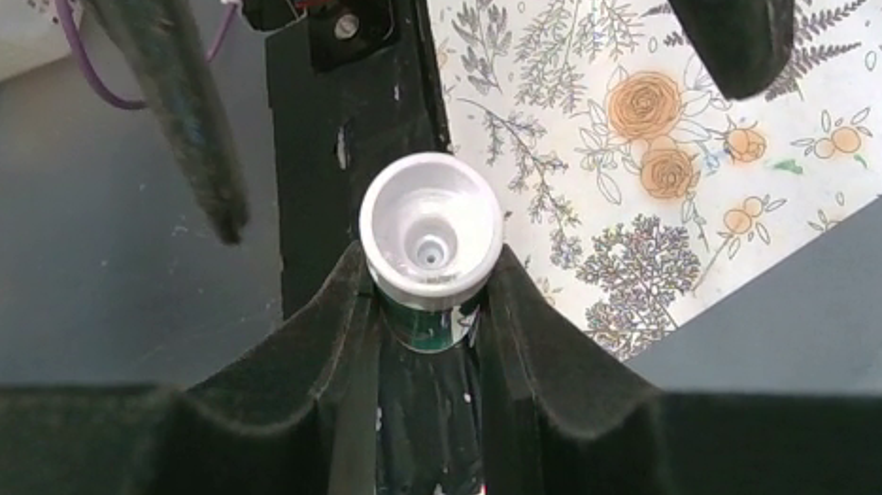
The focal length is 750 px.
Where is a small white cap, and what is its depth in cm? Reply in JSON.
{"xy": [431, 227], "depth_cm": 10.1}
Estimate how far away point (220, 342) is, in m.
0.482
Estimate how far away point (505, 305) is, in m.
0.110
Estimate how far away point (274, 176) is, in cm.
50.9
